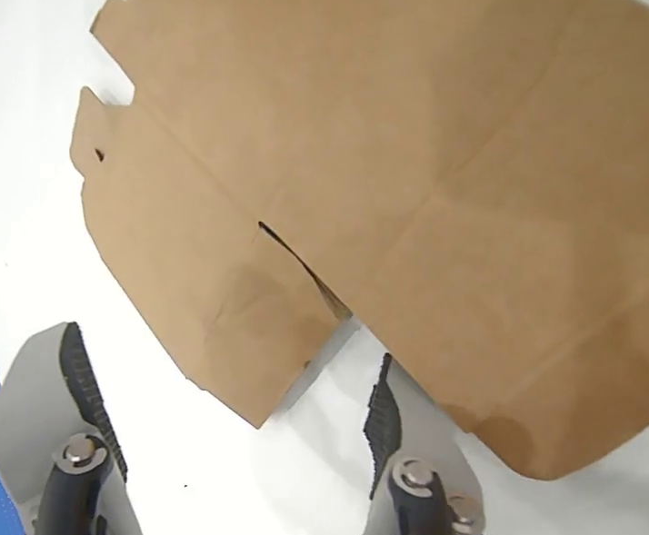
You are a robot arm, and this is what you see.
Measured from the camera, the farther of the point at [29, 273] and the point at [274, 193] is the point at [29, 273].
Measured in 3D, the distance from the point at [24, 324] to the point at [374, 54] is 14 inches.
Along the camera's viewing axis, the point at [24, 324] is 13 inches out.
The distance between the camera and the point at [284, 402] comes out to 6 inches.
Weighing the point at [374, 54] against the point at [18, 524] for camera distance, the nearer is the point at [374, 54].
